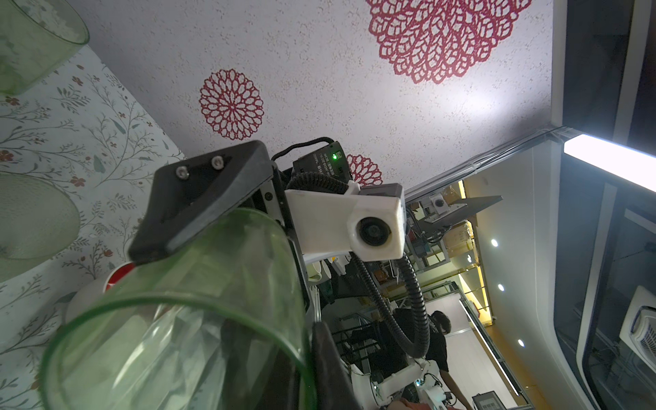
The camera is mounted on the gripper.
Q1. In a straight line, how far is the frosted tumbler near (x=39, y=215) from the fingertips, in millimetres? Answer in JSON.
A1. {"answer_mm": 282}

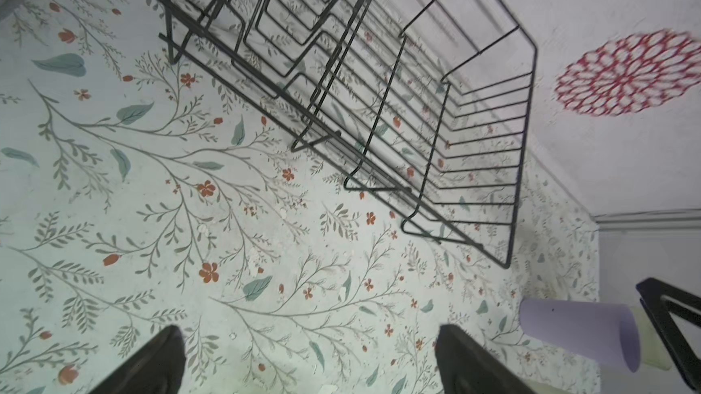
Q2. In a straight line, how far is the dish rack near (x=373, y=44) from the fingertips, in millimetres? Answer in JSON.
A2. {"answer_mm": 421}

